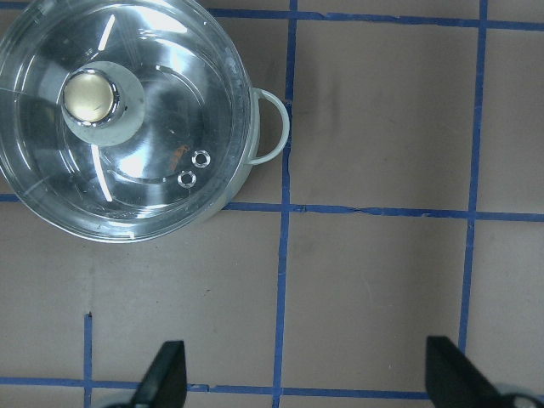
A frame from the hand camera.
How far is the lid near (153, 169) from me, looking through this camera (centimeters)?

Approximately 39.8 centimeters.

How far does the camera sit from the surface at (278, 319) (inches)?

Approximately 19.9 inches.

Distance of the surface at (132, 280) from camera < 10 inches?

No.

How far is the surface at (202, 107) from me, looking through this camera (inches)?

Approximately 16.2 inches.

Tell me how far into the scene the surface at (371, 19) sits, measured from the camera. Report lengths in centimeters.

Approximately 48.2 centimeters.

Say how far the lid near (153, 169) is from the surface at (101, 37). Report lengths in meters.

Approximately 0.142 meters.

